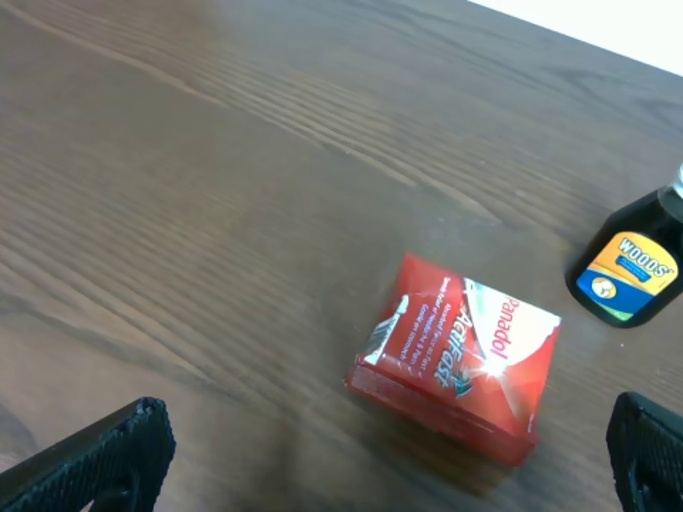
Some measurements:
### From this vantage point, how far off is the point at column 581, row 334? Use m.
0.255 m

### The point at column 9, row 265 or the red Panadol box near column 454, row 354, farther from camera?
The point at column 9, row 265

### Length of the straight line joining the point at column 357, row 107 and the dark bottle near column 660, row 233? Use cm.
24.0 cm

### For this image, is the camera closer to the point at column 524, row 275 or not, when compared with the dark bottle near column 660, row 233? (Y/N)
N

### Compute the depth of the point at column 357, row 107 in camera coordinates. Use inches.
14.6 in

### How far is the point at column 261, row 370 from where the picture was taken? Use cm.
22.6 cm

